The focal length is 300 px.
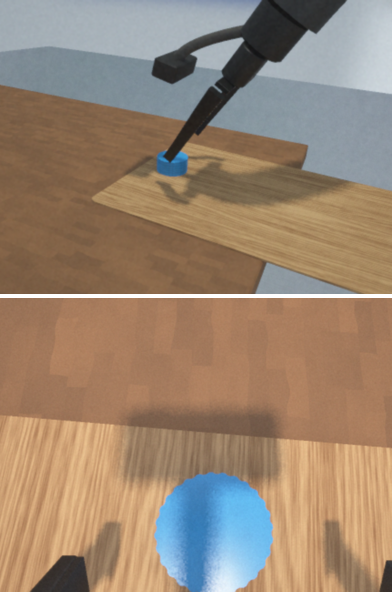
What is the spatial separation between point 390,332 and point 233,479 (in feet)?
0.421

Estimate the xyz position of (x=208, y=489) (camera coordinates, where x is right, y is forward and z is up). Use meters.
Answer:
(0.005, 0.114, -0.017)

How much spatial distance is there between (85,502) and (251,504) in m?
0.074

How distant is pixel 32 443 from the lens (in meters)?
0.143

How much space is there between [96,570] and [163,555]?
1.49 inches

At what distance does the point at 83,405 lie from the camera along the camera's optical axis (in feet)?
0.491

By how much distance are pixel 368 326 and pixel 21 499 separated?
0.645ft

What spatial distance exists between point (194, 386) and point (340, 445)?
78 mm

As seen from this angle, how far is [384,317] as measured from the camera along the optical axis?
6.30 inches

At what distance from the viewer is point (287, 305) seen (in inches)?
6.41

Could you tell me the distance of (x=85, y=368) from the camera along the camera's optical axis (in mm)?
155

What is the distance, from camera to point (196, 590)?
10.5cm

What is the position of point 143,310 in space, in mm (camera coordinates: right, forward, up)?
(-28, 163, 73)

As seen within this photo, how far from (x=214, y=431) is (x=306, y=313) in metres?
0.087

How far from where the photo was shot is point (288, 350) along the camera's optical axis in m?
0.156

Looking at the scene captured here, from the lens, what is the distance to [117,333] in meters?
0.160

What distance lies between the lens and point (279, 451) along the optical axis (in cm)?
13.9

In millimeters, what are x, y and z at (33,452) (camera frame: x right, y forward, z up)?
(-73, 142, -4)
